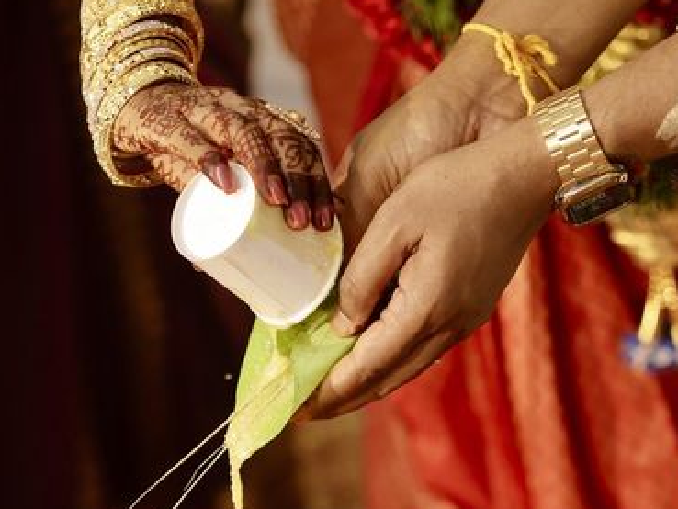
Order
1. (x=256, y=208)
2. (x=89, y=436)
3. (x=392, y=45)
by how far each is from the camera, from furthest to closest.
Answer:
(x=89, y=436) > (x=392, y=45) > (x=256, y=208)

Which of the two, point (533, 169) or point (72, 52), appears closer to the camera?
point (533, 169)

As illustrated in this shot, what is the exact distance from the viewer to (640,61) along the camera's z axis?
2.42 feet

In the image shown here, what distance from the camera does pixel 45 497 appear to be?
5.07 ft

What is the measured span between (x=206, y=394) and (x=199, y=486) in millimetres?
116

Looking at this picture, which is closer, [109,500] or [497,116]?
[497,116]

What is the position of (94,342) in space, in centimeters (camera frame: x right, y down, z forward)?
(-28, 10, 156)

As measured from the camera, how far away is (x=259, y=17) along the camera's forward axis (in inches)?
141

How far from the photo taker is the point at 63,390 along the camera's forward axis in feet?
4.99

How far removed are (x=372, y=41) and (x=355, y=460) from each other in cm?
93

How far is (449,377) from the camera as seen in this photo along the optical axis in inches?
50.4

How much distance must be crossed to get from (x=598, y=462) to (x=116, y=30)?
0.64 metres

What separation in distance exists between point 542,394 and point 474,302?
0.44 metres

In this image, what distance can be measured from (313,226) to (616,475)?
22.3 inches

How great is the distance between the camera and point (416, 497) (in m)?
1.38

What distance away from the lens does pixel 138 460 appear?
5.32 ft

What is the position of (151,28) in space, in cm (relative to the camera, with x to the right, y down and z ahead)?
(-11, -13, 79)

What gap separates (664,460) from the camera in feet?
3.80

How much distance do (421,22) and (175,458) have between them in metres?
0.79

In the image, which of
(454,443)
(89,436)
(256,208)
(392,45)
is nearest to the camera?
(256,208)

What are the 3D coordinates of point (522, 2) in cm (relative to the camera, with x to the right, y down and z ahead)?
(12, -16, 84)

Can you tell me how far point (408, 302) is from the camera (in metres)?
0.73
